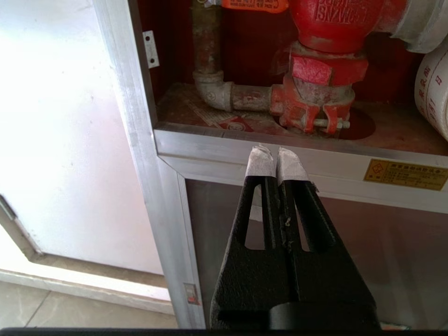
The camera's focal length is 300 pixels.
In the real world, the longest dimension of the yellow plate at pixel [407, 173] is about ninety-one millimetres.
